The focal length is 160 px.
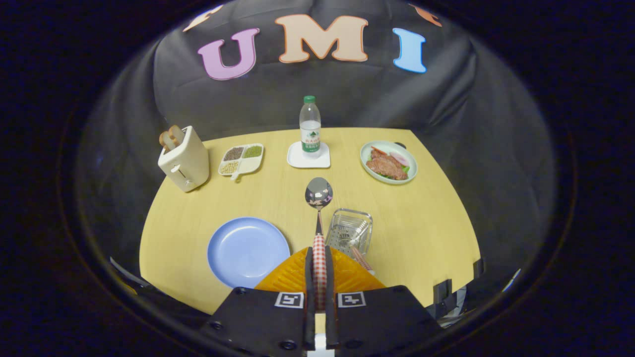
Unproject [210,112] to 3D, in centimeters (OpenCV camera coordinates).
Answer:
(-54.5, -41.1, 58.2)

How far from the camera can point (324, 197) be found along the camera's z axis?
0.207 metres

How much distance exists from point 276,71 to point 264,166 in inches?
17.94

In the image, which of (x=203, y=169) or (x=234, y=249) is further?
(x=203, y=169)

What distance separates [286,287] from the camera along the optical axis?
0.249 ft

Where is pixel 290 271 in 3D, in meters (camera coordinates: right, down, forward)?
(-0.021, 0.069, 0.096)

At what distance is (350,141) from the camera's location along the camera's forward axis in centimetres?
59.6

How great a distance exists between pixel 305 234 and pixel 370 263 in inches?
6.54

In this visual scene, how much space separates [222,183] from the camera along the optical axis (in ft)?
1.504

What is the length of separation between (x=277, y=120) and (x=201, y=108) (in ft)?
1.365

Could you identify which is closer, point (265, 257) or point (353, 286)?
point (353, 286)

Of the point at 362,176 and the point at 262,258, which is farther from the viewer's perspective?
the point at 362,176

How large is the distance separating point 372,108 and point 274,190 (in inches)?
23.32

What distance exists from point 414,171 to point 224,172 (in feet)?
2.010

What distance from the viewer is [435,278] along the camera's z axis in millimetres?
247

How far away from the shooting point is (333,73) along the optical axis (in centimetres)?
50.5

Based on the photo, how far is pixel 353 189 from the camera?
443mm

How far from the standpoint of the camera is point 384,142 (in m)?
0.543

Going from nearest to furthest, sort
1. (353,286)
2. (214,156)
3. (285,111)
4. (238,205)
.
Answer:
(353,286)
(238,205)
(214,156)
(285,111)

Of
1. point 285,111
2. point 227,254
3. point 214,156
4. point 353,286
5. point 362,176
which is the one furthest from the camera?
point 285,111

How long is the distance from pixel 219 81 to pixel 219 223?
67.1 cm

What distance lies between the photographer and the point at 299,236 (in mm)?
354

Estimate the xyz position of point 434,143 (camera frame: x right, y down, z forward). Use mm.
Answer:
(653, -275, 742)
